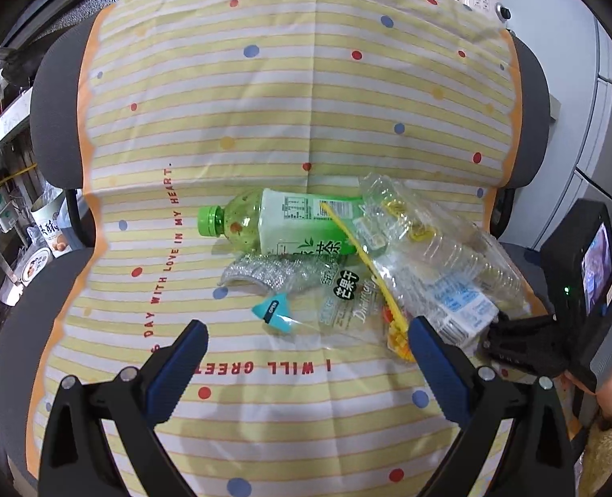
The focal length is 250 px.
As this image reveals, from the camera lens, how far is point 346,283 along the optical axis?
0.206 metres

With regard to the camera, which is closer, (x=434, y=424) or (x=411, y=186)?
(x=434, y=424)

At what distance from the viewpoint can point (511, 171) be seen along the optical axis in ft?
0.837

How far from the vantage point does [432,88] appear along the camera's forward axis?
0.194 m

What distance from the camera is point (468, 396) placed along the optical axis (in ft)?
0.182

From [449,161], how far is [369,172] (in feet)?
0.339

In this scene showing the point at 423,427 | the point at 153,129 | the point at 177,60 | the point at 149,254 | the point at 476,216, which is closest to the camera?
the point at 423,427

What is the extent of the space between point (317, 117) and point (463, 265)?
0.187 metres

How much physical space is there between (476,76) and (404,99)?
0.120m

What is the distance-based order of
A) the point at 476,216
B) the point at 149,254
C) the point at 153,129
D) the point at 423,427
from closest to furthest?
the point at 423,427, the point at 153,129, the point at 149,254, the point at 476,216

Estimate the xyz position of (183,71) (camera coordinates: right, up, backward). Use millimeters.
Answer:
(-122, 177, -177)

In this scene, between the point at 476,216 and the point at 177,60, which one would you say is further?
the point at 476,216

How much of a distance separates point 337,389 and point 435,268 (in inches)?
4.64

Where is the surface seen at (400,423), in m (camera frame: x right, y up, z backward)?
(0.063, -0.116, -0.127)

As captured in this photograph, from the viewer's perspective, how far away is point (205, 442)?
112 mm

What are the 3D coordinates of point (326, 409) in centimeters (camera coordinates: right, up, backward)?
(1.3, -10.5, -13.7)

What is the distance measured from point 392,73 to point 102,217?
38.4 centimetres

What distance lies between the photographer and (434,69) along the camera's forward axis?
0.605 feet

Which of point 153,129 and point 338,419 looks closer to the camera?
point 338,419

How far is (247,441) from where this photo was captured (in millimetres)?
117

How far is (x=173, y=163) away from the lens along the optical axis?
22.6 centimetres

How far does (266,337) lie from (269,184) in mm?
151

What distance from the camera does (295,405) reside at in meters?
0.139
